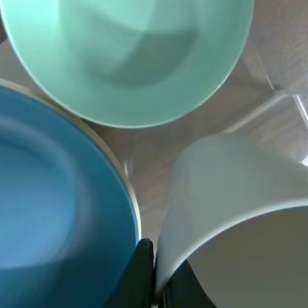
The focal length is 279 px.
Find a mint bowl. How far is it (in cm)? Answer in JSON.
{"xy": [127, 51], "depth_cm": 18.6}
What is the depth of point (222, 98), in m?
0.221
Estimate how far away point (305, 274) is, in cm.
12.2
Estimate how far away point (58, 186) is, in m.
0.204
